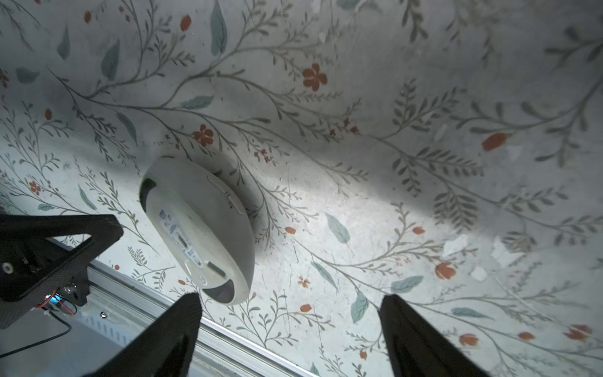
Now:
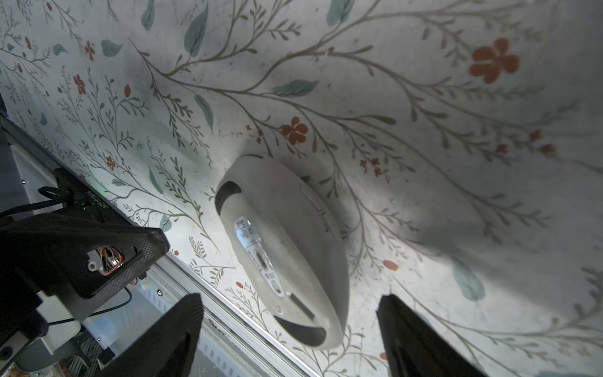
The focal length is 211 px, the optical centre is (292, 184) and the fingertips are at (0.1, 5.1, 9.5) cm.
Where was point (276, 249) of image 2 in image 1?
[187, 225]
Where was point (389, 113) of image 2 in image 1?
[264, 115]
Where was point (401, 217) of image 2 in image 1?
[289, 190]
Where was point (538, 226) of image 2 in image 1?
[363, 181]
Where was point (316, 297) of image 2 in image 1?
[219, 254]
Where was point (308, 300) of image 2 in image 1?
[218, 260]
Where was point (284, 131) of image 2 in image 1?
[196, 136]
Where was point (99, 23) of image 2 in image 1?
[12, 53]
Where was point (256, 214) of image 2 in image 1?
[169, 201]
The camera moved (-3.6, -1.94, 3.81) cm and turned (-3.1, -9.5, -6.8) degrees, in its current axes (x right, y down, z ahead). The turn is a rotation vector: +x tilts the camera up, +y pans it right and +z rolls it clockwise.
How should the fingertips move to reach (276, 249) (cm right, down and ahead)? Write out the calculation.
In image 1: (187, 225)
Lens distortion: small
Without the rotation = (187, 225) rotated by (3.1, 9.5, 6.8) degrees = (225, 201)
Disparity in x = 225 − 276 = -51 px
Pixels from centre = 225 − 292 = -67 px
Depth = (focal length × move right − pixels from centre × move ahead) / disparity = (211 × (-3.6) − (-67) × 3.81) / (-51) = (-759.6 − (-255.27)) / (-51) = -504.33 / (-51) = 9.9 cm
Right of the camera ≈ -0.7 cm
Down from the camera ≈ 2.8 cm
From the fingertips = (right, down, depth) − fingertips = (-0.7, 2.8, 9.9) − (0.1, 5.1, 9.5) = (-0.8, -2.3, 0.4) cm
Would the fingertips close on that exact spot? no
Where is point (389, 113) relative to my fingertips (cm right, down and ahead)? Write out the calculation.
In image 1: (264, 115)
Lens distortion: small
Without the rotation = (264, 115) rotated by (3.1, 9.5, 6.8) degrees = (308, 102)
Disparity in x = 308 − 389 = -81 px
Pixels from centre = 308 − 292 = 16 px
Depth = (focal length × move right − pixels from centre × move ahead) / disparity = (211 × (-3.6) − 16 × 3.81) / (-81) = (-759.6 − 60.96) / (-81) = -820.56 / (-81) = 10.1 cm
Right of the camera ≈ 4.7 cm
Down from the camera ≈ -3.2 cm
From the fingertips = (right, down, depth) − fingertips = (4.7, -3.2, 10.1) − (0.1, 5.1, 9.5) = (4.6, -8.3, 0.6) cm
Would the fingertips close on that exact spot? no
